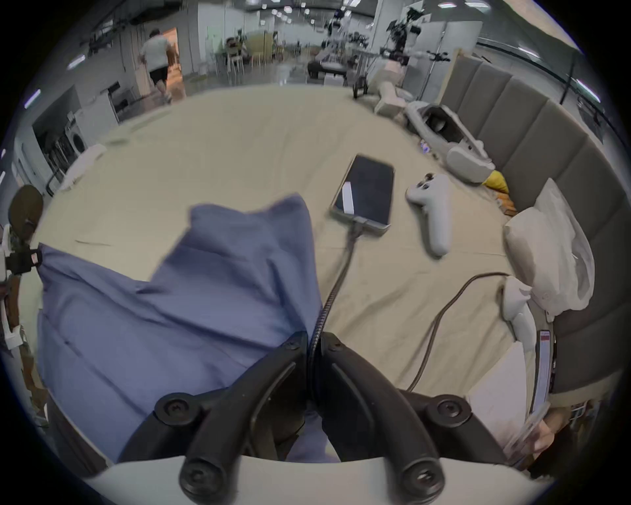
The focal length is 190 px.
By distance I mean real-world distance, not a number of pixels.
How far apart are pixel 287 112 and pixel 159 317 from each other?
18.67 inches

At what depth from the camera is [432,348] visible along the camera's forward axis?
0.516ft

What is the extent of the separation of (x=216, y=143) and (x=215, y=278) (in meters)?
0.287

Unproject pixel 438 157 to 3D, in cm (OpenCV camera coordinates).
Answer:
(27.0, -21.0, 31.7)

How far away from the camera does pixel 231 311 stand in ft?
0.444

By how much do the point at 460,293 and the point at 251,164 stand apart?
34.8cm

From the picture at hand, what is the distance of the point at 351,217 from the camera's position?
8.58 inches

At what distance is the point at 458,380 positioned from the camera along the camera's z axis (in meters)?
0.137

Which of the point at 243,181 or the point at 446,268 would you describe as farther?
the point at 243,181

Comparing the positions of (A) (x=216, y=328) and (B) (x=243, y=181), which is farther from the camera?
(B) (x=243, y=181)

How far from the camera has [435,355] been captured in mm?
153

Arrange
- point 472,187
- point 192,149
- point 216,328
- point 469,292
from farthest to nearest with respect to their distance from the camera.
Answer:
point 472,187 → point 192,149 → point 469,292 → point 216,328

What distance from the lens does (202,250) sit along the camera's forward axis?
0.486 feet

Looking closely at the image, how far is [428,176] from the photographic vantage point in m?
0.234

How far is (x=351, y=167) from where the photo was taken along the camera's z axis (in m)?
0.266

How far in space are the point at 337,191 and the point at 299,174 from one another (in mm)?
61

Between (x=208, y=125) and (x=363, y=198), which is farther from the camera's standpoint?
(x=208, y=125)

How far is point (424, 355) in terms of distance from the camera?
15.3 cm

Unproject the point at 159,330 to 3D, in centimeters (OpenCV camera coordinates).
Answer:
(-14.2, 7.1, 12.1)

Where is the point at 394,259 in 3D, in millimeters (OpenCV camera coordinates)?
(90, 8, 203)

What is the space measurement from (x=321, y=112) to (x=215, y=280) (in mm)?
456

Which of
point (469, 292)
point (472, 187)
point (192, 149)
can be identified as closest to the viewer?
point (469, 292)

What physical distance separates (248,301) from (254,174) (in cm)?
18.9
